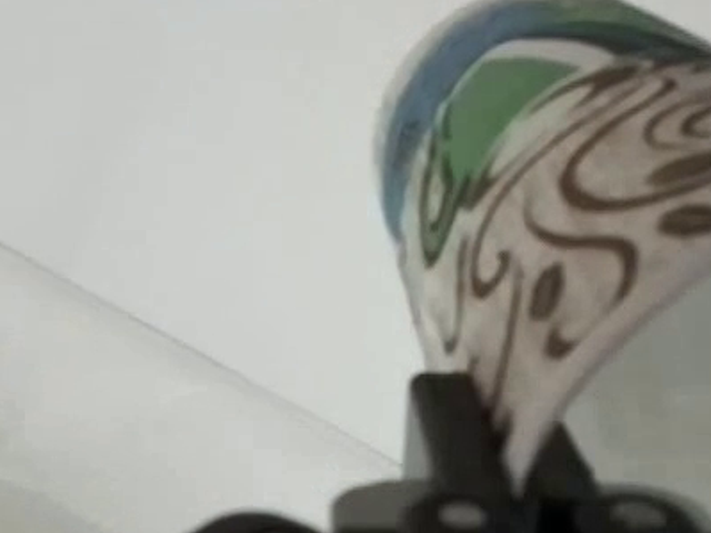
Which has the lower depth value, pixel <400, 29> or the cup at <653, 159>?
the cup at <653, 159>
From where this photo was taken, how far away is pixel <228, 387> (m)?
~0.39 metres
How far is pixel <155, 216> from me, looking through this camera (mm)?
~366 millimetres
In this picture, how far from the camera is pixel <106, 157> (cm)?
~36 centimetres
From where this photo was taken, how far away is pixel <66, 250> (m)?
~0.37 metres
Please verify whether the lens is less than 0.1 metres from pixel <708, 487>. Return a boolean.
false
